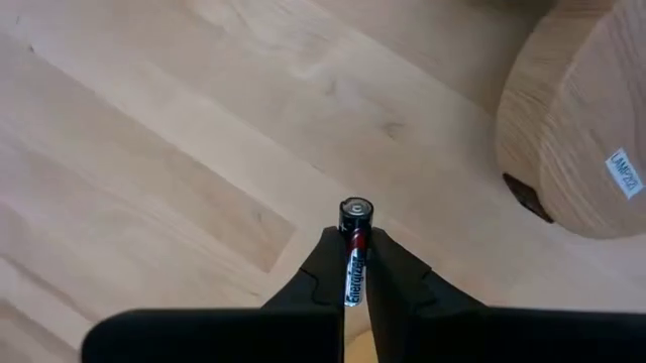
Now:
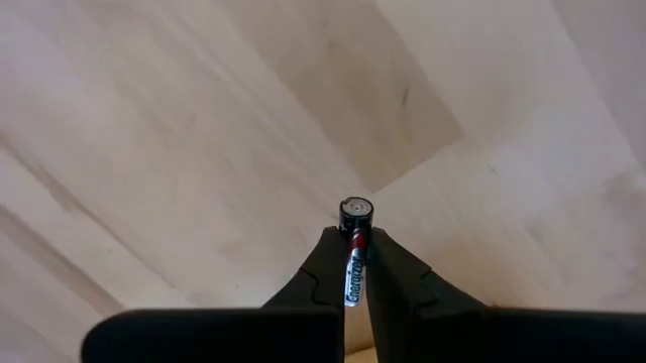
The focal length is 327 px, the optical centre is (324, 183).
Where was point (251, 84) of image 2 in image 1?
[187, 234]
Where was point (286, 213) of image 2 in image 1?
[227, 300]
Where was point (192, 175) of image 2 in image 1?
[172, 293]
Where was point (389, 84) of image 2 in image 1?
[250, 214]
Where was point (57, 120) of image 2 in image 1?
[97, 282]
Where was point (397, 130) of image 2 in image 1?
[264, 235]
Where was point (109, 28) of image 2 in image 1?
[116, 227]
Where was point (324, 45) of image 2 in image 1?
[214, 206]
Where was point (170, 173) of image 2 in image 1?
[160, 295]
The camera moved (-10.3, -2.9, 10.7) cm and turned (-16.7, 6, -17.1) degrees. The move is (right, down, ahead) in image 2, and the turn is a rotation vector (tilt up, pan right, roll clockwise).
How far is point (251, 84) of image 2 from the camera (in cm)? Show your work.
Match in image 1: (187, 234)
Lens distortion: small
With the camera's turn undone = (187, 234) rotated by (16.7, -6, 17.1) degrees = (147, 88)
Disparity in x = 147 − 251 = -104 px
Pixels from centre = 147 − 324 = -177 px
Depth = (focal length × move right − pixels from centre × move ahead) ÷ disparity = (327 × (-10.3) − (-177) × 10.7) ÷ (-104) = (-3368.1 − (-1893.9)) ÷ (-104) = -1474.2 ÷ (-104) = 14.2 cm
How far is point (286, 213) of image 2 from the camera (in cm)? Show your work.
Match in image 1: (227, 300)
Lens distortion: small
With the camera's turn undone = (227, 300) rotated by (16.7, -6, 17.1) degrees = (178, 166)
Disparity in x = 178 − 286 = -108 px
Pixels from centre = 178 − 324 = -146 px
Depth = (focal length × move right − pixels from centre × move ahead) ÷ disparity = (327 × (-10.3) − (-146) × 10.7) ÷ (-108) = (-3368.1 − (-1562.2)) ÷ (-108) = -1805.9 ÷ (-108) = 16.7 cm
